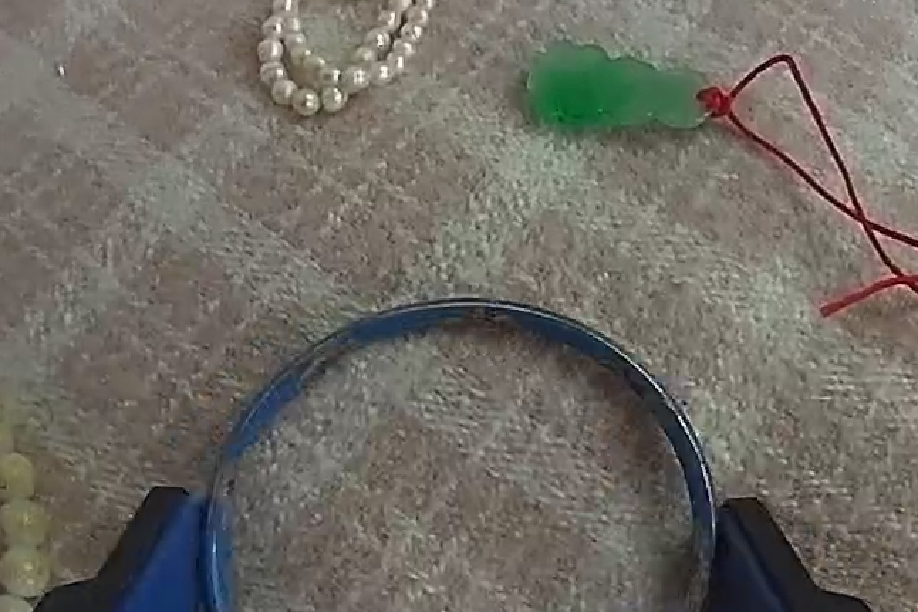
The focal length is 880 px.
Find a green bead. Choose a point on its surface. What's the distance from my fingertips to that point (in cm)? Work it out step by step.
Where the fingertips would meet: pixel (452, 514), depth ≈ 12.9 cm
Green bead: pixel (577, 90), depth ≈ 14.5 cm
Ahead = object depth − fingertip depth = 14.5 − 12.9 = 1.6 cm
Right of the fingertips ≈ 2.1 cm
Down from the fingertips ≈ -6.8 cm
Straight-line distance = √(ahead² + right² + down²) = √(1.6² + 2.1² + (-6.8)²) = 7.3 cm
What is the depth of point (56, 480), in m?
0.119
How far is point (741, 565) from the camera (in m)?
0.099
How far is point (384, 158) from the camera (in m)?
0.142
